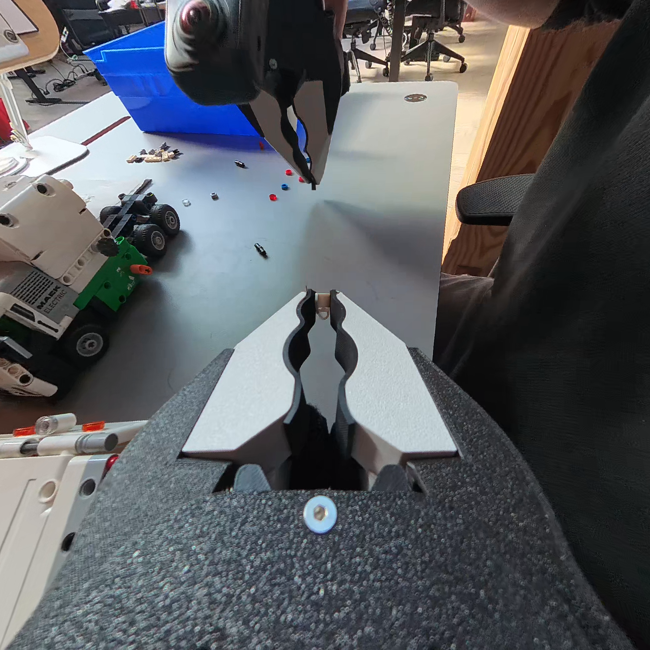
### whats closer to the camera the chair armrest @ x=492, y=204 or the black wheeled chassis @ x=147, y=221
The black wheeled chassis

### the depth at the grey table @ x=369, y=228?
26.8 centimetres

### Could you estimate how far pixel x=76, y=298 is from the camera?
19.0 centimetres

